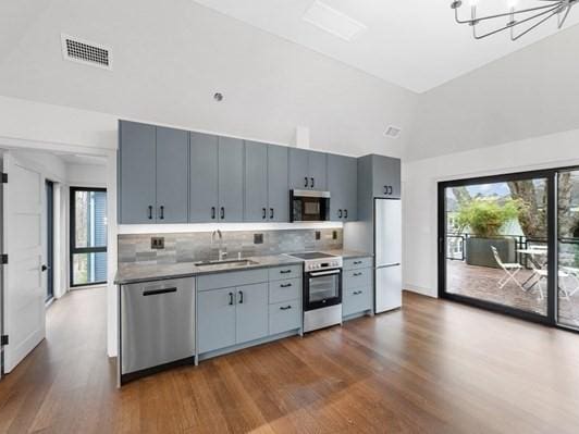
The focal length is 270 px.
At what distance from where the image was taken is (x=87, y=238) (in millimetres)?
5697

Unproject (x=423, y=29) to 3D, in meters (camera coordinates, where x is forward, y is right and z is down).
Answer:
(2.70, 1.36, -1.90)

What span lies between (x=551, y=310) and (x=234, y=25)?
17.4 ft

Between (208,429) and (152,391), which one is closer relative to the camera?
(208,429)

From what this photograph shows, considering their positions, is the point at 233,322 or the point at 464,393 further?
the point at 233,322

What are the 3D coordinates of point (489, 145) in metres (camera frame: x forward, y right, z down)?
(4.16, 3.13, -1.13)

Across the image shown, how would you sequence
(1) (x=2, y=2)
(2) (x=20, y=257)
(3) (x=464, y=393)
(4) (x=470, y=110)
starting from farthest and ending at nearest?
1. (4) (x=470, y=110)
2. (2) (x=20, y=257)
3. (3) (x=464, y=393)
4. (1) (x=2, y=2)

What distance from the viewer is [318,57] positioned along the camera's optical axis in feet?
10.3

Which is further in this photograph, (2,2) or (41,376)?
(41,376)

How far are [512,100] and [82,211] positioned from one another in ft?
25.4

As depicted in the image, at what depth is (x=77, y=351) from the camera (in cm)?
305

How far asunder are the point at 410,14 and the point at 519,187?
314 centimetres

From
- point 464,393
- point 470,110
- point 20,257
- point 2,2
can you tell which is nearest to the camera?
point 2,2

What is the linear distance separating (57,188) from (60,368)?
12.1ft

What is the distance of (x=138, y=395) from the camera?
90.4 inches

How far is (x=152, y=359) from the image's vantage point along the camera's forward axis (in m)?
2.54

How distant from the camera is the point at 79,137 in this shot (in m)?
2.78

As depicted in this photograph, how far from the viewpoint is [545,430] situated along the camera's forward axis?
188 centimetres

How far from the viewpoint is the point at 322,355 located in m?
2.95

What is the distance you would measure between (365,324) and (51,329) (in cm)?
429

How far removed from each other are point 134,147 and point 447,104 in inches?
168

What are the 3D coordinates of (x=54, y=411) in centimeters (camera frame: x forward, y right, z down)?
(211, -183, 152)

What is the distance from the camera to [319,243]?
4410 millimetres
